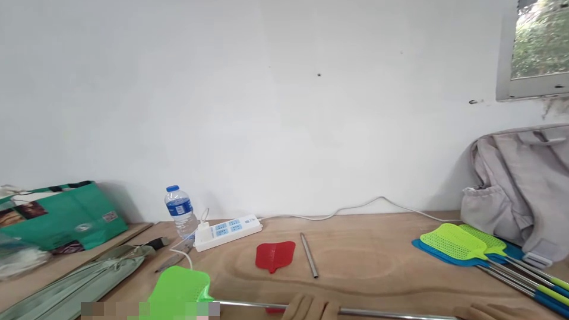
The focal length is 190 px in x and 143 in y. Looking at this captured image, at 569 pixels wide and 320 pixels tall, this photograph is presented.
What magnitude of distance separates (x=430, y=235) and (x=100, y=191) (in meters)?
1.127

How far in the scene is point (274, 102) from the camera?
57.2cm

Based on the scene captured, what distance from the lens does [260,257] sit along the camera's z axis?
50.2cm

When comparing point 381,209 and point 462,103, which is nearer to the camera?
point 462,103

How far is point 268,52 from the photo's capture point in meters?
0.532

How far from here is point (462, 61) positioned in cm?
46.5

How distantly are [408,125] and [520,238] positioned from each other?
423 millimetres

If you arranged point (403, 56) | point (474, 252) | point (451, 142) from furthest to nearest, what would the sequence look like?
point (451, 142) → point (403, 56) → point (474, 252)

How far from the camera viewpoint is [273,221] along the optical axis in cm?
67.3

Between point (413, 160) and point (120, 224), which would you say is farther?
point (120, 224)

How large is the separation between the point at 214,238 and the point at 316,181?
1.265 ft

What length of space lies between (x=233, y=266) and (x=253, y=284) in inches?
3.24

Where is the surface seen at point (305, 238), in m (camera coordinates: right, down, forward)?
(0.063, 0.298, 0.553)

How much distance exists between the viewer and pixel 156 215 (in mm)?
826

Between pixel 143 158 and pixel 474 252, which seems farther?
pixel 143 158

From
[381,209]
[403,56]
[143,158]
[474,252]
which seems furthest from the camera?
[143,158]

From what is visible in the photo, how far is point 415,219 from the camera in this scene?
0.574 m

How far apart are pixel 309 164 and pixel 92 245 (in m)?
0.852

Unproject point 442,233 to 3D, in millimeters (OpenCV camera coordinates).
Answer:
(404, 248, 465)

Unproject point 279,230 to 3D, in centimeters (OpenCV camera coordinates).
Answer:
(-1.3, 29.7, 61.2)

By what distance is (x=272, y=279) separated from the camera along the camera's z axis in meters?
0.431

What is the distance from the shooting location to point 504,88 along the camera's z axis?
1.656 ft

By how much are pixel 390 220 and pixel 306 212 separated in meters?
0.271
